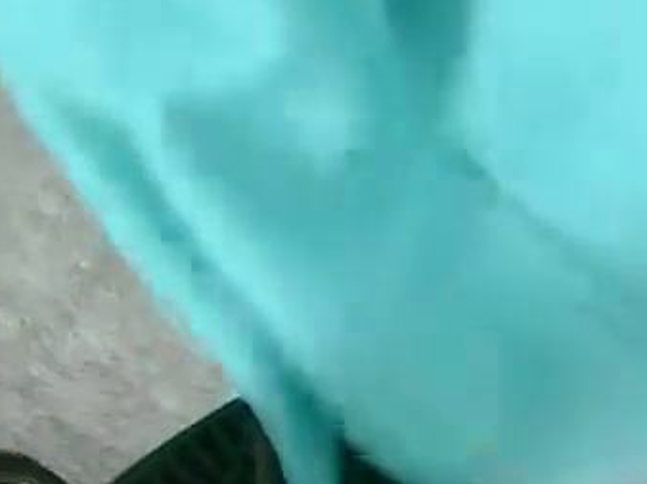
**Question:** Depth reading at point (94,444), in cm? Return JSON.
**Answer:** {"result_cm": 19.6}

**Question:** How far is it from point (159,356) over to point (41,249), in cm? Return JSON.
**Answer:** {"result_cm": 3.1}

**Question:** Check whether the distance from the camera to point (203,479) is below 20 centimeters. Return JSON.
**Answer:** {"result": true}

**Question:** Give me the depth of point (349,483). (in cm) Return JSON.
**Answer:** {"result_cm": 11.5}

